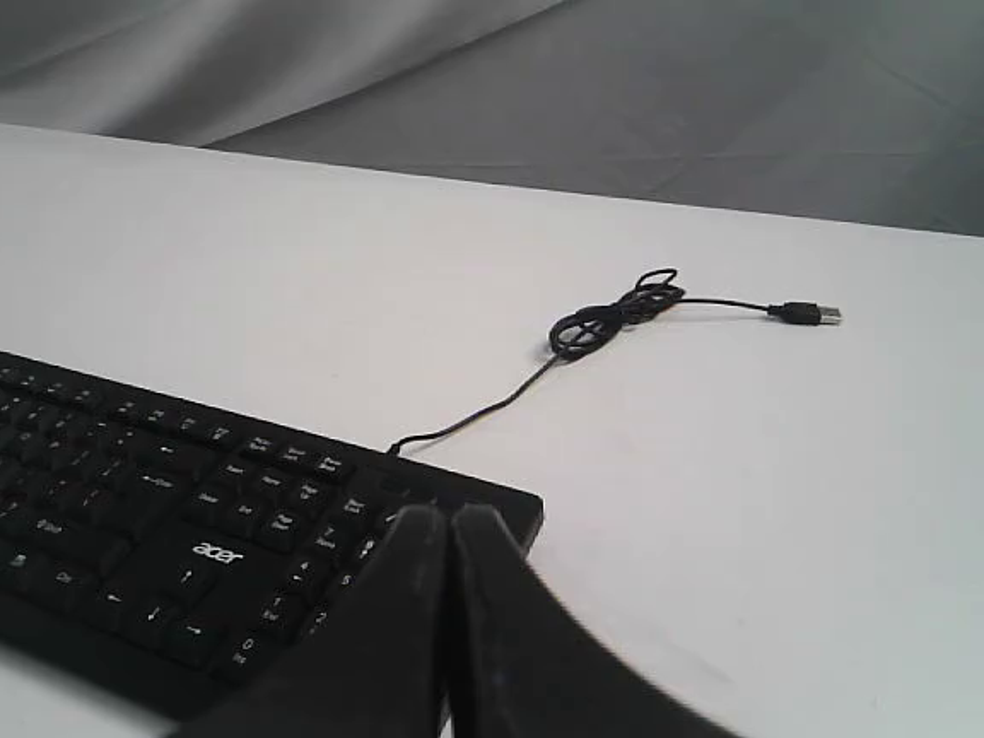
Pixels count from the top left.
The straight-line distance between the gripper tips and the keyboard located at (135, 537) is 26 cm.
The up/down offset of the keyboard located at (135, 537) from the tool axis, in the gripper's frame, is 11 cm down.
